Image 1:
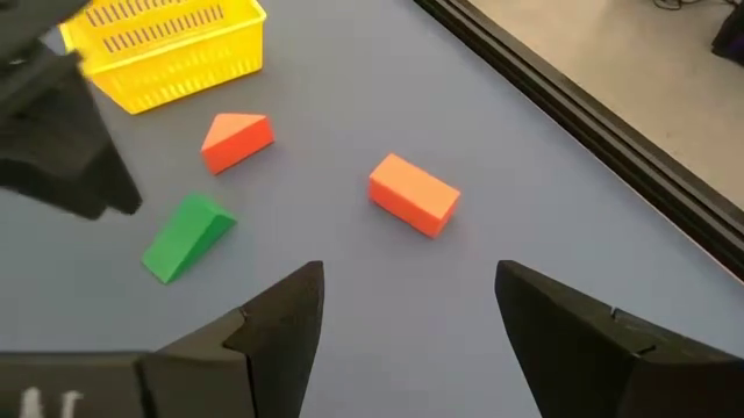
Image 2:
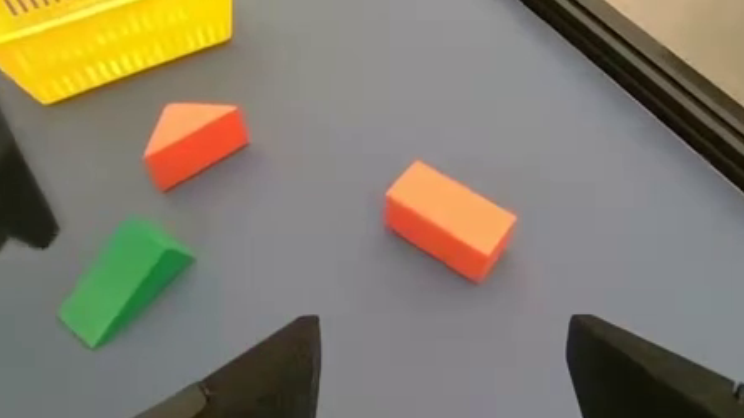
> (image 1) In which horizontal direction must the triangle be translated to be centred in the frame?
Right.
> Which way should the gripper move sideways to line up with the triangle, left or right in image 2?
Left.
